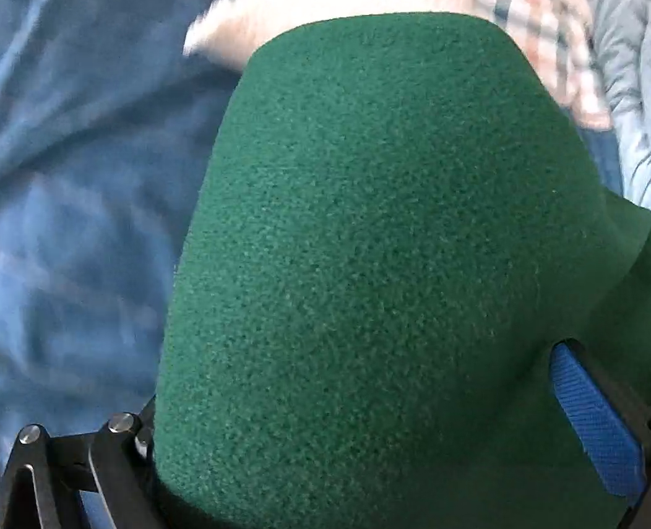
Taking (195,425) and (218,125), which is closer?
(195,425)

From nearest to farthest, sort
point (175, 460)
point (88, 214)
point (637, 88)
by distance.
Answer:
point (175, 460) → point (88, 214) → point (637, 88)

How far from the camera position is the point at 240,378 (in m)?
0.076

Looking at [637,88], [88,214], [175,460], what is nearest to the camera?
[175,460]

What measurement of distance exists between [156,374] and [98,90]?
0.724 feet

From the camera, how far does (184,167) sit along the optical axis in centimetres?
27.2

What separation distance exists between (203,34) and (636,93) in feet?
2.619

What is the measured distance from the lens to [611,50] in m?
0.541

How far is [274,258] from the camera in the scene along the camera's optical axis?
83 mm

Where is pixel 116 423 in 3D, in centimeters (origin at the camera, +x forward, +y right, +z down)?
(8.4, -5.7, 4.3)

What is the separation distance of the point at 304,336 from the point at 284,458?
27mm

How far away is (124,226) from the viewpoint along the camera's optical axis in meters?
0.245

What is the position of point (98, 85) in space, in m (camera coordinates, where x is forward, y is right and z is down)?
(0.247, -0.196, -0.137)

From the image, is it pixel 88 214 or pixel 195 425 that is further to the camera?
pixel 88 214

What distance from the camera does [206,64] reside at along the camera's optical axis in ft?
0.963

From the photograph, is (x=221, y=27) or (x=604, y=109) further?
(x=604, y=109)

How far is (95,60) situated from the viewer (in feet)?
0.817

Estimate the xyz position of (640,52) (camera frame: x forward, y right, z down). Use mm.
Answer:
(506, 663, -452)

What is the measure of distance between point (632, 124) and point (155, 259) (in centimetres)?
79.5

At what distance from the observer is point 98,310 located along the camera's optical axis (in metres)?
0.225

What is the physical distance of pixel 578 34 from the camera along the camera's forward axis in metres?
0.547

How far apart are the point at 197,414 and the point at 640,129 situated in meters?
0.809

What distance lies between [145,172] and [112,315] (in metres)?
0.106
